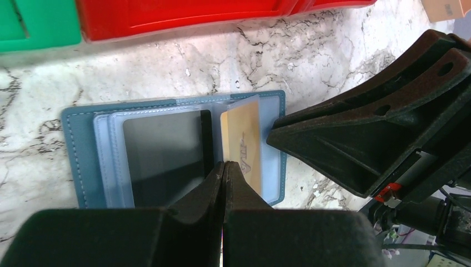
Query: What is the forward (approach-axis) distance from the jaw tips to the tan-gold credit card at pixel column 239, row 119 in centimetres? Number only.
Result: 2.8
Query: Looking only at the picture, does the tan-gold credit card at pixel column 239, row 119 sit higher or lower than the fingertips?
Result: higher
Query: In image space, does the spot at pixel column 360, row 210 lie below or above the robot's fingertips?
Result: below
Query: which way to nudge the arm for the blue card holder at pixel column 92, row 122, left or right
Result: left
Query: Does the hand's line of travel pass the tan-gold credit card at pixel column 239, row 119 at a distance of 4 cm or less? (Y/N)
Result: Y
